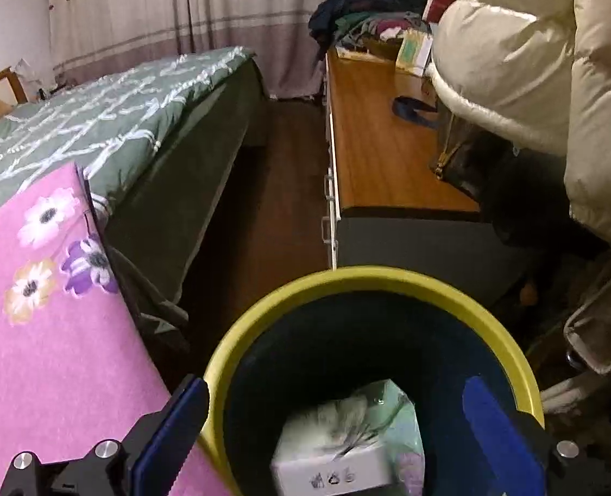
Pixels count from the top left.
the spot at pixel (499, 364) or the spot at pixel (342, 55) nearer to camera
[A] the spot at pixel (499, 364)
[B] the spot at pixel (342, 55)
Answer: [A]
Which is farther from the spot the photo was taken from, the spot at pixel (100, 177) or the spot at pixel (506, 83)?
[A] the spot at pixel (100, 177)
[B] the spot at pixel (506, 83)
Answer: [A]
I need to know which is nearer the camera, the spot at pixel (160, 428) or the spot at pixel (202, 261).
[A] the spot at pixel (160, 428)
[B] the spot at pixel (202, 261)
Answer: [A]
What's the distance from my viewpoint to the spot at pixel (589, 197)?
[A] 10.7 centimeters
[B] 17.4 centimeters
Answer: [B]
